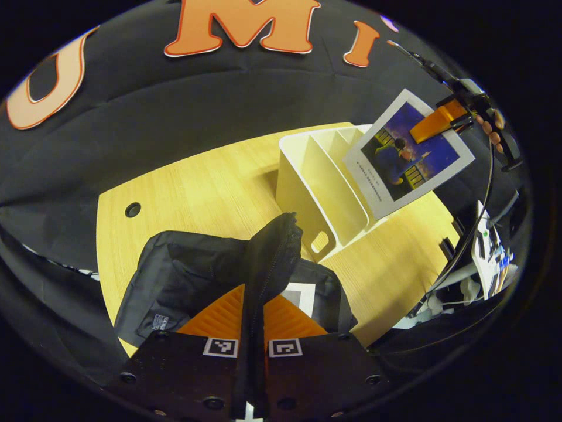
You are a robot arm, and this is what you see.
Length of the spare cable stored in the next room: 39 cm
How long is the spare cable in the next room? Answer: The spare cable is 39 cm long.
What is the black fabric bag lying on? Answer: The wooden table
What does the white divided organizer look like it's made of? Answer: Probably plastic
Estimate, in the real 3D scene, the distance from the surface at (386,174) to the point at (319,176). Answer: 160 mm
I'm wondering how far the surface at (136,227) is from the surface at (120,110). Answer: 353 mm
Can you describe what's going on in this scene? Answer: A wide-angle view looks down on a light wooden table with a white divided organizer and a black fabric bag on it. An orange-tipped gripper on the right holds a book or card with a night-time picture over the organizer, while another gripper with orange fingers is in the foreground. Large orange letters hang on a dark backdrop behind the table.
